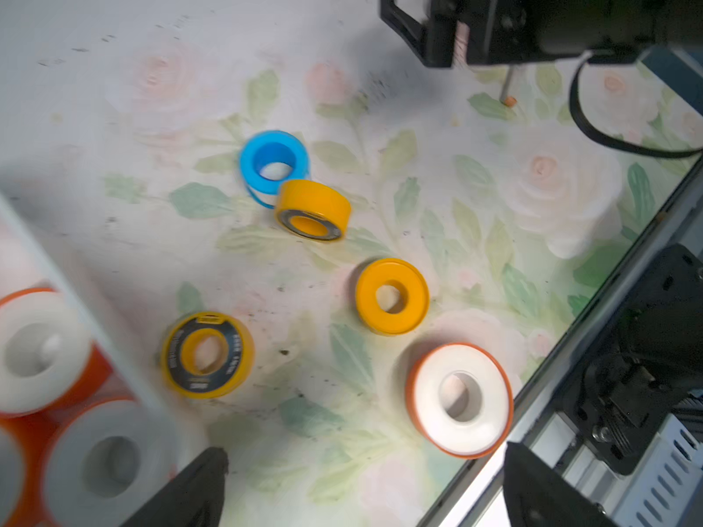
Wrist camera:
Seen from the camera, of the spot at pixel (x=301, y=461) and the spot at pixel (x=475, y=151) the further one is the spot at pixel (x=475, y=151).
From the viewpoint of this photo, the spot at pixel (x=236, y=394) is 0.209 m away.
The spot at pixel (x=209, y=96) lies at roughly 0.278 m from the camera.
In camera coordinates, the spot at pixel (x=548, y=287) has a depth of 0.255 m.
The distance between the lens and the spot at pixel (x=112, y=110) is 0.264 m.
